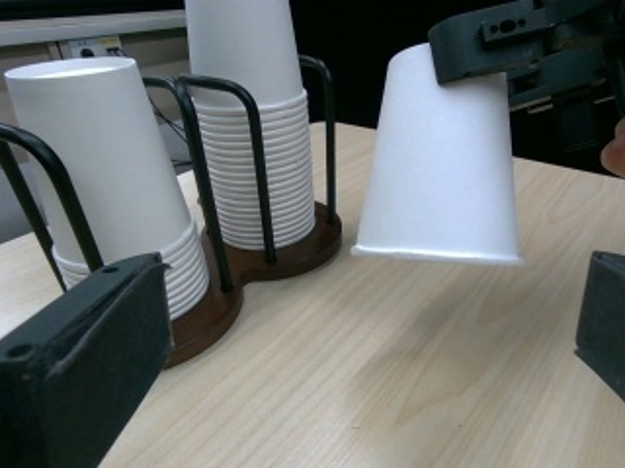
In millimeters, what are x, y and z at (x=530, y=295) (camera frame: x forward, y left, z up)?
(263, -140, -40)

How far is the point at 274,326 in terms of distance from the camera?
251 millimetres

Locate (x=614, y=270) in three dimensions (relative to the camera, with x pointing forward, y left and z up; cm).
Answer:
(7.6, -5.7, -0.7)

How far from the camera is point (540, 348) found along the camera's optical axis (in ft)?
0.74

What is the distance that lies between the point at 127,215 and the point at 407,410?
162mm

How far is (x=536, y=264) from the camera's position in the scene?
0.954 ft

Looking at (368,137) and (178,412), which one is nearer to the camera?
(178,412)

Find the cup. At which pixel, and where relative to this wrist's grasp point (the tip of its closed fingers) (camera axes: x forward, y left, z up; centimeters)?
(438, 162), offset (5.2, -3.3, 3.6)

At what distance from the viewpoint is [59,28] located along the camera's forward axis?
1381 millimetres

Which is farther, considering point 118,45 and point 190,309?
point 118,45

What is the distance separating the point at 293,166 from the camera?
0.28 m

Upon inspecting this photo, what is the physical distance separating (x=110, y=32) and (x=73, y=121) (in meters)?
1.57

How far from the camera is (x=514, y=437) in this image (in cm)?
18.2

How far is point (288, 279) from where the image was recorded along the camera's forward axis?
28.8 cm

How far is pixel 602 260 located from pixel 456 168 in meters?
0.09

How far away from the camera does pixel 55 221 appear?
211 millimetres

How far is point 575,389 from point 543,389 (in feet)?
0.05

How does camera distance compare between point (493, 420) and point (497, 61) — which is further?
point (493, 420)
